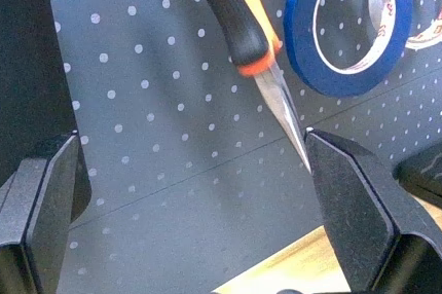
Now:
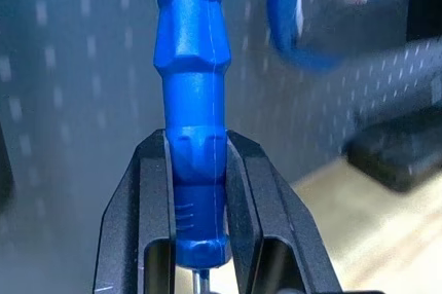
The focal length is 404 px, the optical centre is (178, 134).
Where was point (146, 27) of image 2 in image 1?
[189, 63]
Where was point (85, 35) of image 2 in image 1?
[140, 72]
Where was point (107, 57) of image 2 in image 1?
[158, 89]
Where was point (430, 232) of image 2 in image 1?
out of view
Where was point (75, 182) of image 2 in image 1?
[135, 200]
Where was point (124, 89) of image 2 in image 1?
[174, 117]
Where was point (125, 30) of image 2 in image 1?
[172, 66]
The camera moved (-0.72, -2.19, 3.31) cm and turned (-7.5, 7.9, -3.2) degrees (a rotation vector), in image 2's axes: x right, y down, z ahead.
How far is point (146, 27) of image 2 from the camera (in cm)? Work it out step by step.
Same point in image 1: (189, 63)
Lens distortion: small
Without the rotation = (189, 63) rotated by (7.5, -7.9, 3.2) degrees = (138, 5)
Shift in y = 5 - 27 = -22 px
Pixels from centre = 5 - 134 = -129 px
Depth = (focal length · move down - pixels from centre · move ahead) / shift = (404 · (-2.19) - (-129) · 3.31) / (-22) = (-884.76 - (-426.99)) / (-22) = -457.77 / (-22) = 20.8 cm
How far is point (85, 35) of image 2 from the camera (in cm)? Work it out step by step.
Same point in image 1: (140, 72)
Lens distortion: small
Without the rotation = (140, 72) rotated by (7.5, -7.9, 3.2) degrees = (86, 11)
Shift in y = 11 - 35 = -24 px
Pixels from centre = 11 - 134 = -123 px
Depth = (focal length · move down - pixels from centre · move ahead) / shift = (404 · (-2.19) - (-123) · 3.31) / (-24) = (-884.76 - (-407.13)) / (-24) = -477.63 / (-24) = 19.9 cm
